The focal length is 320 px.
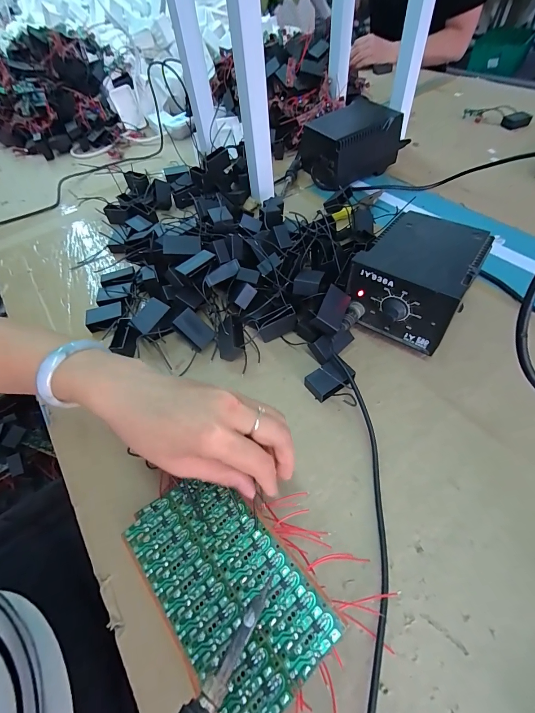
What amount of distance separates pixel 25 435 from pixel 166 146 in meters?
0.769

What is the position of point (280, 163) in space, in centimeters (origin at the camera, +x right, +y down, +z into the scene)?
(2.7, -40.9, 67.6)

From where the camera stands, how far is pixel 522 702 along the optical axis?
0.207 metres

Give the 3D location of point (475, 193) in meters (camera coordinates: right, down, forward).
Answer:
(0.374, -0.292, 0.576)

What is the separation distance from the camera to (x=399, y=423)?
32.3cm

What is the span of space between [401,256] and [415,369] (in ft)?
0.405

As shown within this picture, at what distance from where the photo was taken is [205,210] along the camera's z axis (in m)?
0.476

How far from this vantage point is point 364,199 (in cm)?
53.8

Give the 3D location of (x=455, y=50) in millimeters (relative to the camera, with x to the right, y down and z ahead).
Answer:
(603, -984, 1029)

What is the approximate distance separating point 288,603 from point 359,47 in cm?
135.6

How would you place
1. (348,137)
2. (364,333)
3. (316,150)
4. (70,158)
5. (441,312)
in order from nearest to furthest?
(441,312)
(364,333)
(348,137)
(316,150)
(70,158)

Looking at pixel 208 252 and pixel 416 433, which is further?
pixel 208 252

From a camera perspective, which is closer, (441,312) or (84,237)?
(441,312)

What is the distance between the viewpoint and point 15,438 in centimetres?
73.6

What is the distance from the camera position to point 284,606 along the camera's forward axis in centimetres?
22.5

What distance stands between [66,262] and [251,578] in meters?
0.537

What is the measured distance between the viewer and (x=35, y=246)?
55.5cm

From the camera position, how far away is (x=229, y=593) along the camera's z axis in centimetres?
23.2

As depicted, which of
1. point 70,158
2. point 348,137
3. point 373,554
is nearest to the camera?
point 373,554

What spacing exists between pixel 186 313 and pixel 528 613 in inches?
15.78

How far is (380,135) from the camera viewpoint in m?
0.551

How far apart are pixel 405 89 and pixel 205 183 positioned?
400mm

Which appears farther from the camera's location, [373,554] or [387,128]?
[387,128]
